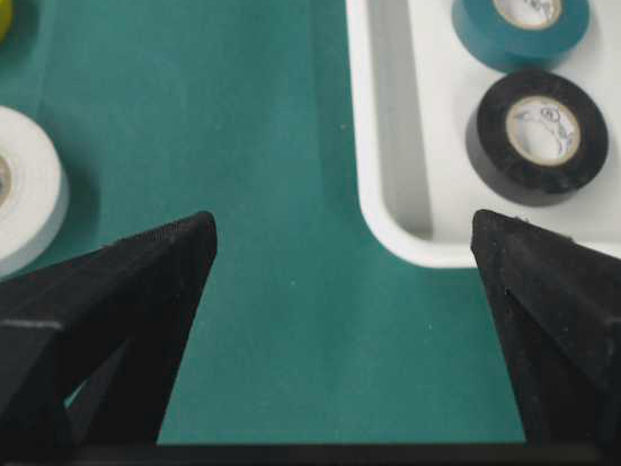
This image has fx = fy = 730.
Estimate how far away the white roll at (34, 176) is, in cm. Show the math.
True size ≈ 6.0 cm
Edges: (34, 122), (34, 260)
Size in pixels = 260 - 122 = 138 px
Distance from the camera = focal length * true size / size in pixels = 730 * 6.0 / 138 = 31.7 cm
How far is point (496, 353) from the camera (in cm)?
33.1
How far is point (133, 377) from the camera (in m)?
0.124
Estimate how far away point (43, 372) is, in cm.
8.8
